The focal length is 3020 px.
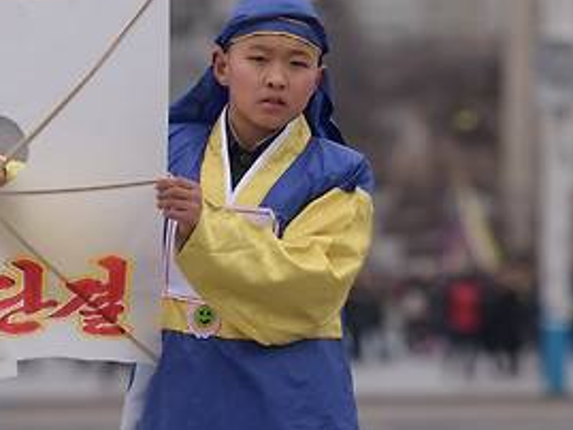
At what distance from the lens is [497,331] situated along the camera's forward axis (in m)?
38.7

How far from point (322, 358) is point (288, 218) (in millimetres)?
316

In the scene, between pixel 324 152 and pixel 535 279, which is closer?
pixel 324 152

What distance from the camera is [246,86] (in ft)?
21.7

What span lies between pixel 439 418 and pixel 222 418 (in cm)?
2064

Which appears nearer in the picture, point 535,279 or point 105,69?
point 105,69

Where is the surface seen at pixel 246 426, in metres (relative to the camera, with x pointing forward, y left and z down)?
(6.49, 0.09, 0.46)

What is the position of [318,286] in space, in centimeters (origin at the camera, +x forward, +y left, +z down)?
(647, -7, 15)

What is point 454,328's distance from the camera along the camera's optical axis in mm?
39950

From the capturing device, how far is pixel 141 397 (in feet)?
22.5

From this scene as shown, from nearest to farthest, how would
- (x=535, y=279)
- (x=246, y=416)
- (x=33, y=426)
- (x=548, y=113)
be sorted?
1. (x=246, y=416)
2. (x=33, y=426)
3. (x=548, y=113)
4. (x=535, y=279)

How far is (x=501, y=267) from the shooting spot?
146 feet

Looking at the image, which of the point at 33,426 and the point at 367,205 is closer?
the point at 367,205

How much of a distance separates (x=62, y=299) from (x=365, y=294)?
38865 millimetres

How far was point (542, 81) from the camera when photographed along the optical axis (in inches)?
1214

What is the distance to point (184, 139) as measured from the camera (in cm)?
692

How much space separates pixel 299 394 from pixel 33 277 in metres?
0.91

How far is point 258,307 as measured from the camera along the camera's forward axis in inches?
254

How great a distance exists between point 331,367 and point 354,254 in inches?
9.9

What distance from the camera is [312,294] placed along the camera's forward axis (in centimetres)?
647

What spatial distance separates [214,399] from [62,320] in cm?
69

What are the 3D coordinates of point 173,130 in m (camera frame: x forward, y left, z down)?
(6.98, 0.26, -0.19)

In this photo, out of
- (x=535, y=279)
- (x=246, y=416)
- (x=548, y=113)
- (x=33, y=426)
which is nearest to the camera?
(x=246, y=416)
